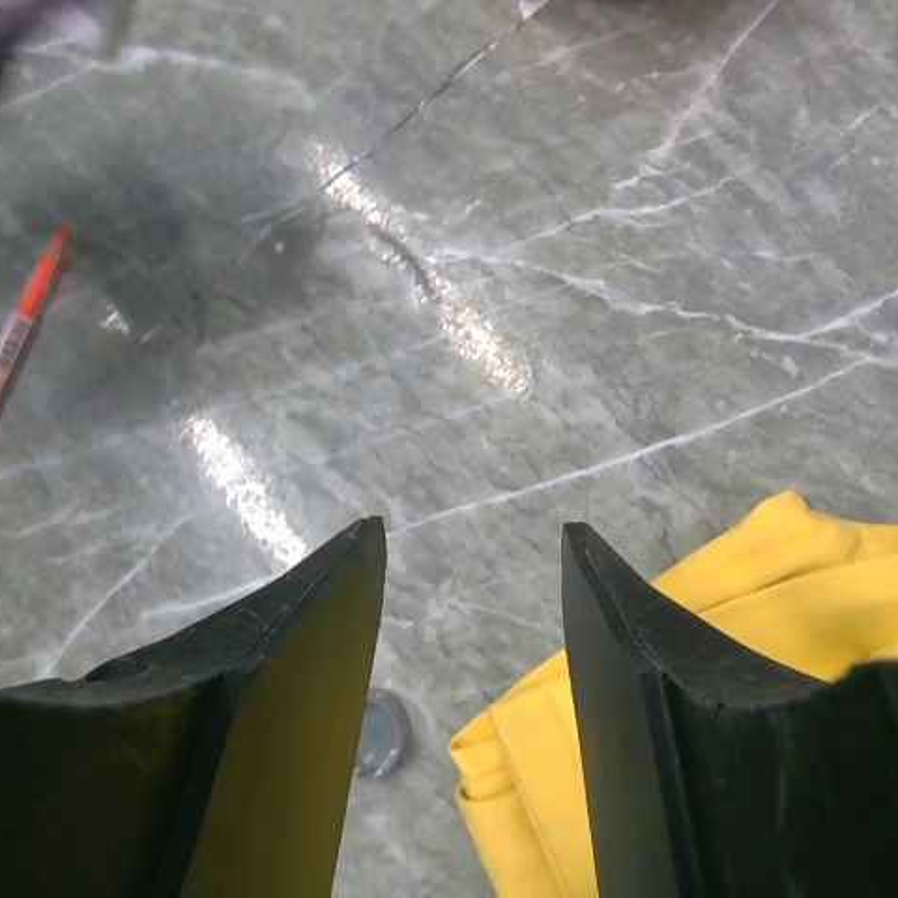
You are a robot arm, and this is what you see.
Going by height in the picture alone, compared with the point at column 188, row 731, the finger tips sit higher.
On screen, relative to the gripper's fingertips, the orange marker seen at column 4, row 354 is higher.
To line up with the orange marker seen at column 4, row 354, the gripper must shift left.
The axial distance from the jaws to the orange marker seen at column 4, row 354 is 6.5 in.
